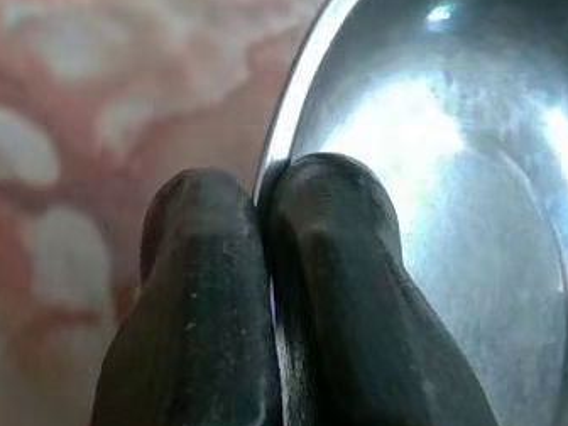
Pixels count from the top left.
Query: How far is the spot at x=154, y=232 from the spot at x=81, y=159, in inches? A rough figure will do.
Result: 4 inches.
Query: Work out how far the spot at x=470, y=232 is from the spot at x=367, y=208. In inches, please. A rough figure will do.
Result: 4 inches.
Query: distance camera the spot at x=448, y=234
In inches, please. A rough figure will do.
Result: 7 inches.
